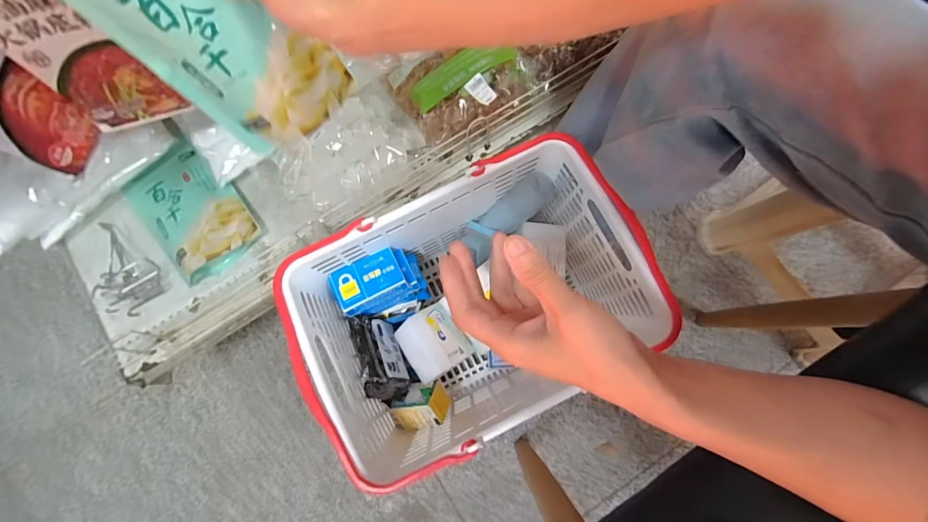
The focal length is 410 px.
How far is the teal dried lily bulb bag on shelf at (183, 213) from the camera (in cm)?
58.4
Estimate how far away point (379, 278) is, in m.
0.587
